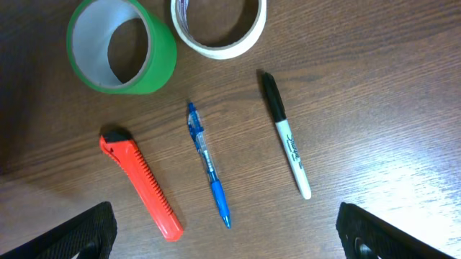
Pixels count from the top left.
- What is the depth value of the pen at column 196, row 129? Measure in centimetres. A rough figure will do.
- ~25 cm
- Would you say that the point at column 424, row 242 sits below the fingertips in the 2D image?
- yes
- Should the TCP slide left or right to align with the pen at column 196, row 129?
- left
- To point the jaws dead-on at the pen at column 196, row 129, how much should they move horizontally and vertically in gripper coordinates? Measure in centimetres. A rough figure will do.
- left by 4 cm; down by 3 cm
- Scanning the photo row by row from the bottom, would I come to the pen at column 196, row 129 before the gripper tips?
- no
